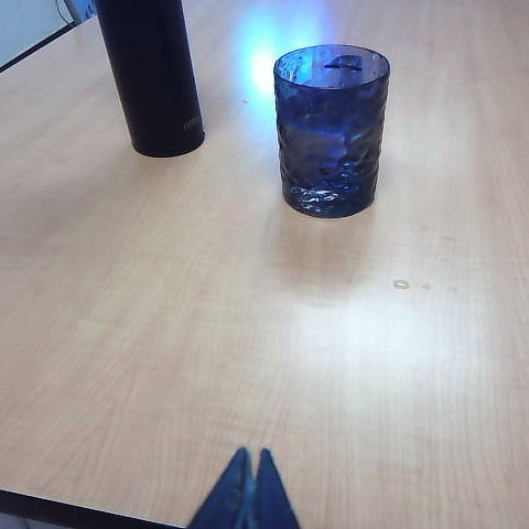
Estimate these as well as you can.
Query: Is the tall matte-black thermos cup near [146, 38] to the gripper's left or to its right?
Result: left
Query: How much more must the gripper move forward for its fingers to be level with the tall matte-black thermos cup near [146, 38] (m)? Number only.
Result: 0.35
